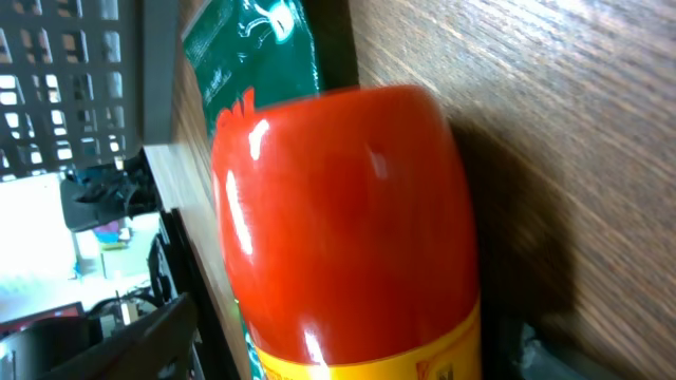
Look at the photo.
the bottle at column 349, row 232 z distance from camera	6.6 cm
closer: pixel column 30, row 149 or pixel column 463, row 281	pixel column 463, row 281
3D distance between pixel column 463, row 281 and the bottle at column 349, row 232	2.9 cm
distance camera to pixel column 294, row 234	6.7 cm
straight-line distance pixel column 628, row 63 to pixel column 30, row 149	40.5 cm
